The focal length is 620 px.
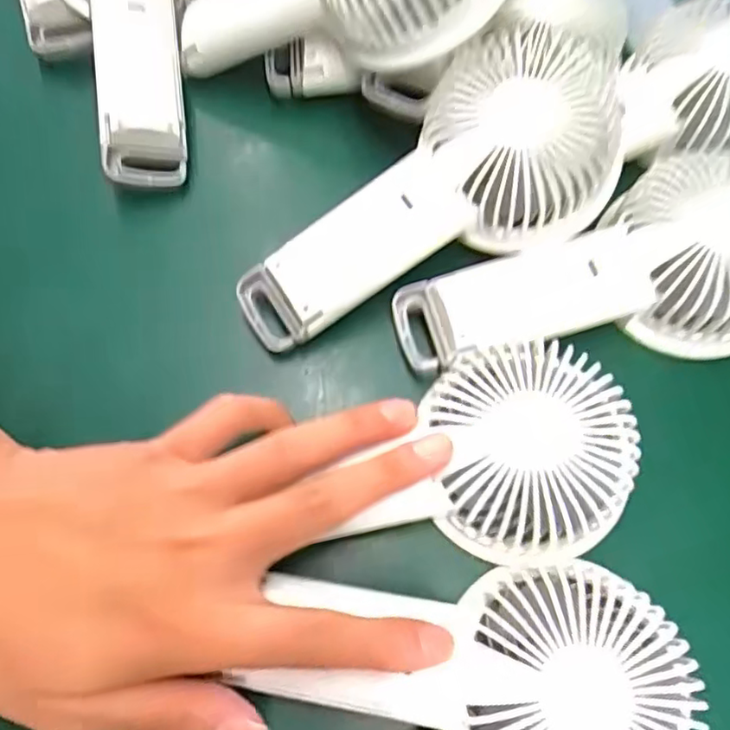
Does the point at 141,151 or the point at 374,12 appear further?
the point at 141,151

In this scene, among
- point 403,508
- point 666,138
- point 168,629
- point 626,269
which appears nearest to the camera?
point 168,629

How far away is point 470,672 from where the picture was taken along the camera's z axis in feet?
0.683

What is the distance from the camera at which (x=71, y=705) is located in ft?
0.617

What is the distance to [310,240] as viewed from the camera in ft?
0.893

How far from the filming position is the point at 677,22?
0.308 metres

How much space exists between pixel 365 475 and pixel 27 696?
0.123 m

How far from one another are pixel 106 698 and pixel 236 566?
0.176 feet

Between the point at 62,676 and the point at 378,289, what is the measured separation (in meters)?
0.184

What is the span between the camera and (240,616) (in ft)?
0.665

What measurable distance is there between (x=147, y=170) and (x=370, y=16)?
125 mm

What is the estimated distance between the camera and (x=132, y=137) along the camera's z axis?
0.965 feet

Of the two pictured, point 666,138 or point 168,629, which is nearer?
point 168,629

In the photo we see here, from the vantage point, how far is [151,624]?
19.4 centimetres

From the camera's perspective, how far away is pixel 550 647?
8.14 inches

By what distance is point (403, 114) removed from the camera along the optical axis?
28.7 centimetres

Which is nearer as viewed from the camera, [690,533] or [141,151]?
[690,533]

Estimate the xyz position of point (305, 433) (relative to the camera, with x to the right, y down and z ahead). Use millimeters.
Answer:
(-22, 26, 232)

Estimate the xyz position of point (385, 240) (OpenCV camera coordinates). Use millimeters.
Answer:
(9, -54, 267)

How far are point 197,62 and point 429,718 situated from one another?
0.318 m

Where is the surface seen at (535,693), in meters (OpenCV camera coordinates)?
(0.055, 0.106, 0.201)

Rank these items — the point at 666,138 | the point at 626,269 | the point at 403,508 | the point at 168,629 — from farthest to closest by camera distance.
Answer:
the point at 666,138 > the point at 626,269 > the point at 403,508 > the point at 168,629

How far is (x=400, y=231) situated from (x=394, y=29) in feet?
0.282
